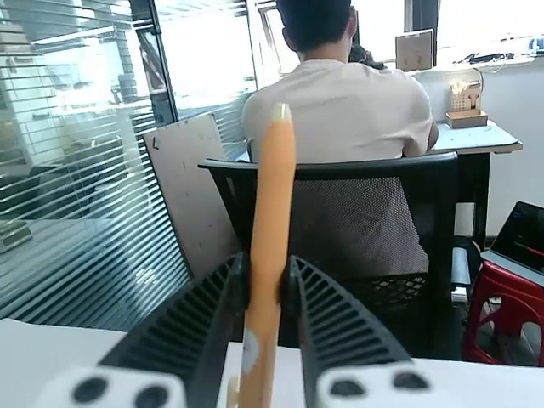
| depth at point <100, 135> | 42 inches |
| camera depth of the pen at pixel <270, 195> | 5 inches |
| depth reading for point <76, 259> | 39 inches |
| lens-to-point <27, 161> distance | 34 inches |
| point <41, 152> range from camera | 36 inches |
